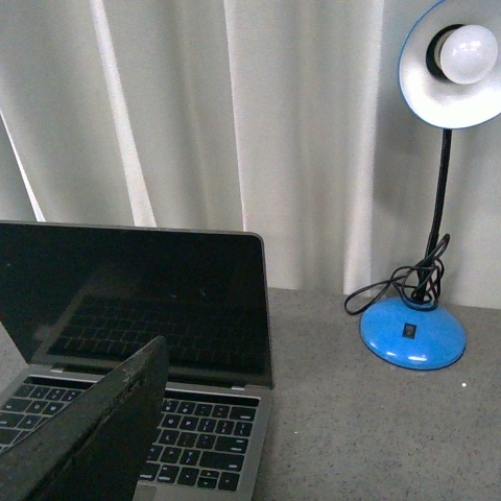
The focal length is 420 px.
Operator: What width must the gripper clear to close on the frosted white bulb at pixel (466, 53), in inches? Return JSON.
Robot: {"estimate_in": 1.9}
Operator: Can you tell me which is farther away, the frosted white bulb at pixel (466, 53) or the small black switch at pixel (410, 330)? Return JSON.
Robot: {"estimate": "small black switch"}
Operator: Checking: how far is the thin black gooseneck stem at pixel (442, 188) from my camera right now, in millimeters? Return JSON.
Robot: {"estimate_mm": 499}
